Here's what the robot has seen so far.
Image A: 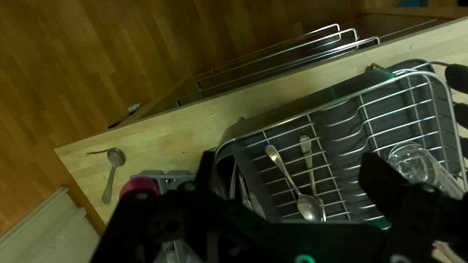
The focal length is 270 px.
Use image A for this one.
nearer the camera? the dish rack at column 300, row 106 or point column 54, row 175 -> The dish rack at column 300, row 106
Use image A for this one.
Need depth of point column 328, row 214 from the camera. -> 56 cm
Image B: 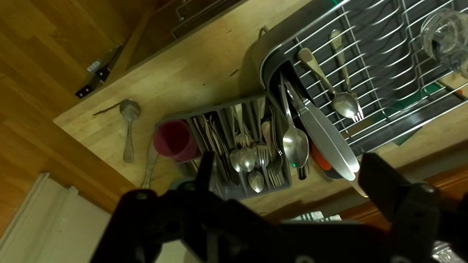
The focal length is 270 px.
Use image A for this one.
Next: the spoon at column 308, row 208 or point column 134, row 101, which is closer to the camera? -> The spoon at column 308, row 208
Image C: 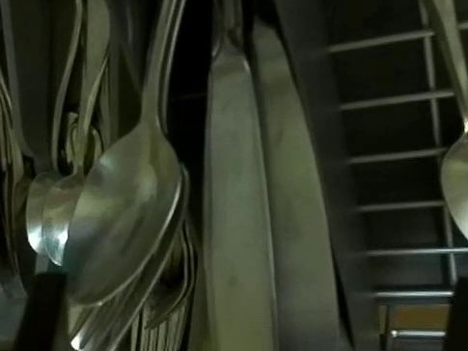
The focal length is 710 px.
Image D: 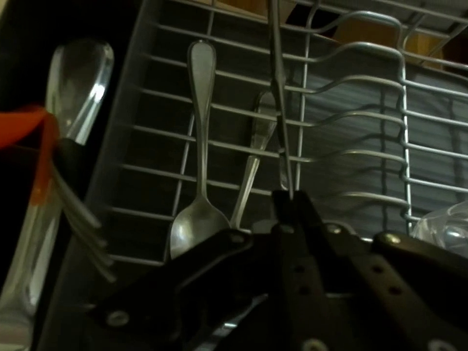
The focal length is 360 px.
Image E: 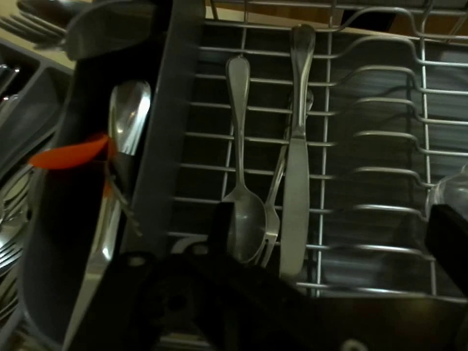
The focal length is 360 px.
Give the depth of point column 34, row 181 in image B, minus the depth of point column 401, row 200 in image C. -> 146 cm
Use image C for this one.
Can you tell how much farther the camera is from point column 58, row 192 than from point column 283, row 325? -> 23 cm
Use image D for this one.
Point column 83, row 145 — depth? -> 14 cm
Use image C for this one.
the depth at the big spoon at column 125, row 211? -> 23 cm
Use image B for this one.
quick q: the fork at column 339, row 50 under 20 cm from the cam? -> No
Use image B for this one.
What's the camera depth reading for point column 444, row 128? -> 71 cm
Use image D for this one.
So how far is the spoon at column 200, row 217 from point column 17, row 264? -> 12 cm
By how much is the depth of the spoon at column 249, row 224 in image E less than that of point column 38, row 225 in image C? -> 18 cm
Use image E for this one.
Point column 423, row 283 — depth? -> 28 cm
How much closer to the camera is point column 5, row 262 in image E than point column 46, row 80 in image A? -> 130 cm
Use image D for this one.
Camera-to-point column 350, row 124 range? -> 30 cm
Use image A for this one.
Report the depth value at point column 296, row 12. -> 126 cm
